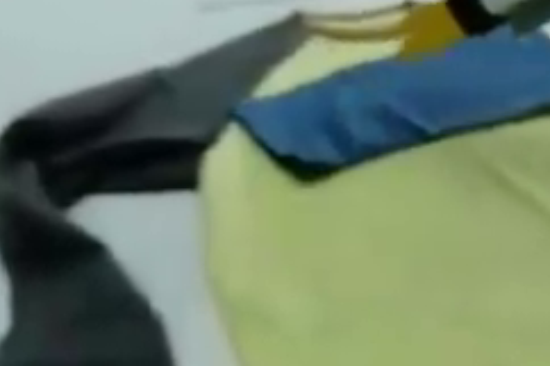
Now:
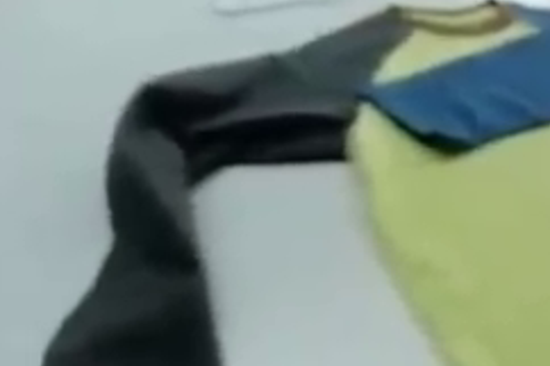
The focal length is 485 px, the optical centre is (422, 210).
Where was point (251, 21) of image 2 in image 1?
[232, 14]
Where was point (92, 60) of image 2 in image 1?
[75, 51]
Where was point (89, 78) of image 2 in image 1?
[73, 68]
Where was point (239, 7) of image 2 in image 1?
[221, 1]
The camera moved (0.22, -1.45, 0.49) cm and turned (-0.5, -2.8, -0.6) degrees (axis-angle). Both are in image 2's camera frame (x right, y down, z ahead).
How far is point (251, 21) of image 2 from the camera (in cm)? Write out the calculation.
In image 1: (232, 14)
Lens distortion: too large to triangulate
Estimated depth: about 40.8 cm
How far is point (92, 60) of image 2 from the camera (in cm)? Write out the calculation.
In image 1: (75, 51)
Lens distortion: too large to triangulate
Estimated depth: about 34.7 cm
